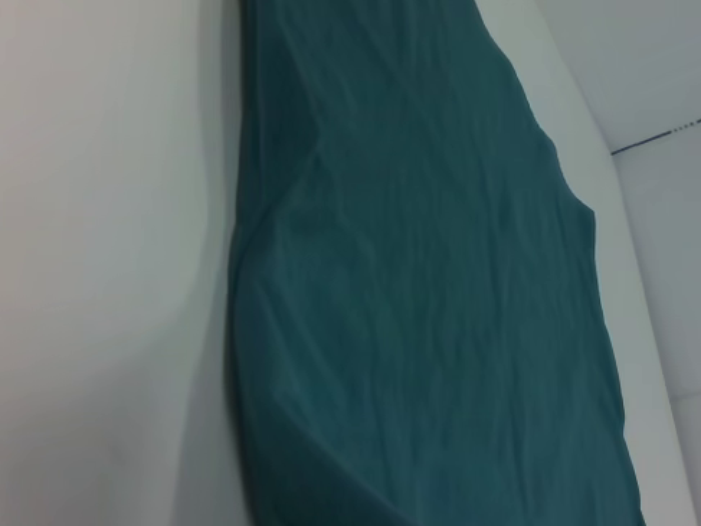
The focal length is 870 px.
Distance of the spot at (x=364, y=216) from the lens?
It's about 14.9 in away.
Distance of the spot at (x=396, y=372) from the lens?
It's about 13.9 in away.
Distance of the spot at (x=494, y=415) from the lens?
It's about 17.5 in away.
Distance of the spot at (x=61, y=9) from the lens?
It's about 9.6 in away.
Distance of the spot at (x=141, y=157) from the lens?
It's about 9.9 in away.
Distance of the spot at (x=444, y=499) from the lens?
It's about 14.0 in away.
